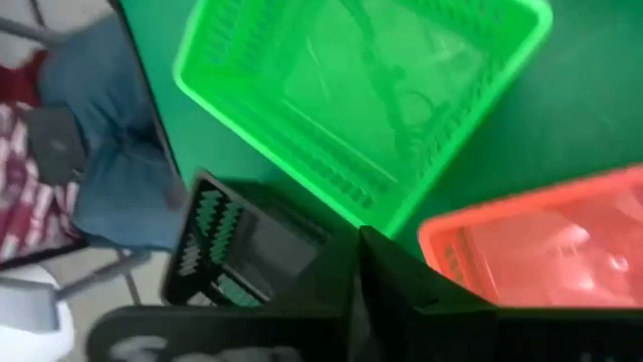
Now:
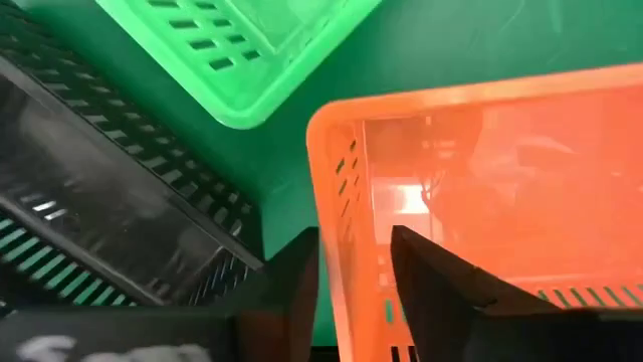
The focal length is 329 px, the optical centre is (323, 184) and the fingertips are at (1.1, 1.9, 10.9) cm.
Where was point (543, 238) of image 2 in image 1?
out of view
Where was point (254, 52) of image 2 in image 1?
[385, 186]
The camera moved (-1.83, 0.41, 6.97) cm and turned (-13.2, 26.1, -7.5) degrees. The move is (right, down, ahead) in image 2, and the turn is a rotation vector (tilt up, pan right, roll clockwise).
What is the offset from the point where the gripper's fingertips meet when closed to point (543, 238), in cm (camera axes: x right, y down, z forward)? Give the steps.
Match in image 1: out of view, so can't triangulate
Depth by eye ≈ 14.5 cm
Right of the camera = (x - centre x) × depth / focal length = (543 - 323) × 14.5 / 329 = 9.7 cm
Down from the camera = (y - centre y) × depth / focal length = (238 - 184) × 14.5 / 329 = 2.4 cm
From the fingertips = (right, down, depth) - fingertips = (9.7, 2.4, 14.5) - (1.1, 1.9, 10.9) = (8.6, 0.5, 3.6) cm
Is that point where the fingertips would close? no
